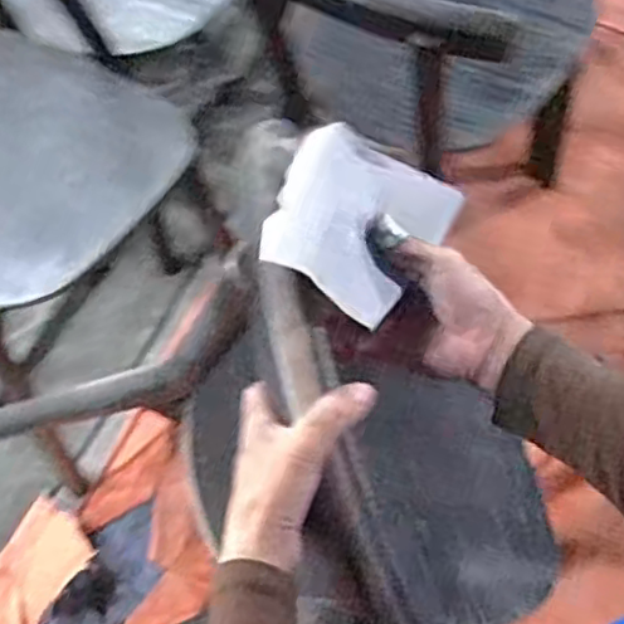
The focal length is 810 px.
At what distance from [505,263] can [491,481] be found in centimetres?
75.2

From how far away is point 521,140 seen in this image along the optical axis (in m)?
1.607

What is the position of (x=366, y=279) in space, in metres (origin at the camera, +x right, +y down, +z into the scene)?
(0.033, -0.020, 0.493)

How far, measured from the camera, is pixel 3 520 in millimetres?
1436

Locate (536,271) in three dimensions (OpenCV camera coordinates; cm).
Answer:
(43.6, -7.9, 157.6)

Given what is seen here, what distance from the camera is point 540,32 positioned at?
3.855 feet

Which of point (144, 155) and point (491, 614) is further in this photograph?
point (144, 155)

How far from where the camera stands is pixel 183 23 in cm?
126.3

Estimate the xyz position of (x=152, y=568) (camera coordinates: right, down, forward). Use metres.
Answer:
(-0.254, 0.408, 1.285)

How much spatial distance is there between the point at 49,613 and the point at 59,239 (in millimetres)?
585

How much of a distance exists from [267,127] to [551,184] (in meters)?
1.271

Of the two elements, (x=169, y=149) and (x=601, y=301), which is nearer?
(x=169, y=149)

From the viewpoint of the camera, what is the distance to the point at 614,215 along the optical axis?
1.631 metres

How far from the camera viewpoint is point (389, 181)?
532 millimetres

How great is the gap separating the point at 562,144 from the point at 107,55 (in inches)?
36.51

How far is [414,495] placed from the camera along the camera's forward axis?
2.828 feet

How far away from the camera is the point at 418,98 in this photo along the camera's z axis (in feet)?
3.716

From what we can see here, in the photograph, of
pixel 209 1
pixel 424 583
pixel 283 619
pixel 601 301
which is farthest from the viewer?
pixel 601 301

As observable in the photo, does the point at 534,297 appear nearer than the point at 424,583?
No

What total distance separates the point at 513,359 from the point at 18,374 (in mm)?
856

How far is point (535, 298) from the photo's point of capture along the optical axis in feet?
5.100

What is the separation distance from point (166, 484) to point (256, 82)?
34.95 inches

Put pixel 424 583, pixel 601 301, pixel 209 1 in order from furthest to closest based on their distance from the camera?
pixel 601 301 → pixel 209 1 → pixel 424 583
